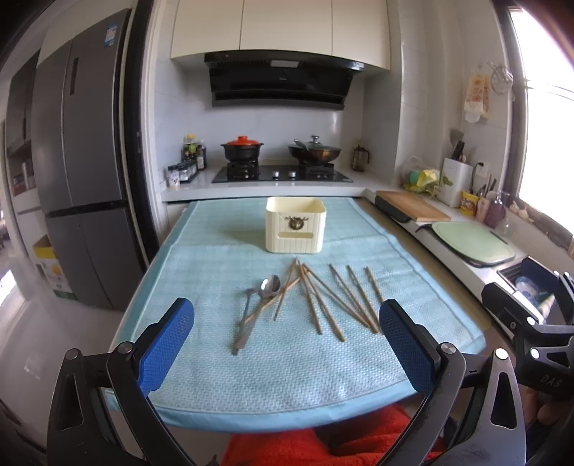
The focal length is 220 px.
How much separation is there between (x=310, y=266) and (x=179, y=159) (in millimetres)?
1113

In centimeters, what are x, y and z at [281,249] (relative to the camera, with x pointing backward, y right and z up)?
(-62.0, -1.2, -3.4)

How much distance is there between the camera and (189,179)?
109.0 centimetres

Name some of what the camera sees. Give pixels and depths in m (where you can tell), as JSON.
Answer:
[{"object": "fridge", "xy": [83, 161]}, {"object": "cream ribbed box", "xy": [296, 229], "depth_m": 0.589}, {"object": "light blue mat", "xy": [215, 269], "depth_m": 0.548}]

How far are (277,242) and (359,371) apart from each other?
1.302ft

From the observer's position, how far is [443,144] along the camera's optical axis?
0.910 metres

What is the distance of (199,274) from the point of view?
1.729 ft

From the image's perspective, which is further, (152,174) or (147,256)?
(147,256)

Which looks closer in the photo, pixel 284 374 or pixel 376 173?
pixel 284 374

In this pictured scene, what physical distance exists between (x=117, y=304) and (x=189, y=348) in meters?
1.313

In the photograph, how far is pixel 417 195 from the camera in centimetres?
102.1

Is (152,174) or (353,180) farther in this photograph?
(353,180)

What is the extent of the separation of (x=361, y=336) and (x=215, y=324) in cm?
28.4

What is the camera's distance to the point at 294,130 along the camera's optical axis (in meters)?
1.426

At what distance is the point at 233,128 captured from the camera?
4.457 ft

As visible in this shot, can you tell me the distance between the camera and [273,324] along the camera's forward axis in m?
0.404

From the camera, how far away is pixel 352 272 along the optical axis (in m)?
0.547

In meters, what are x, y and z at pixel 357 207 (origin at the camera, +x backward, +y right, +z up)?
(-0.972, 0.329, 0.138)
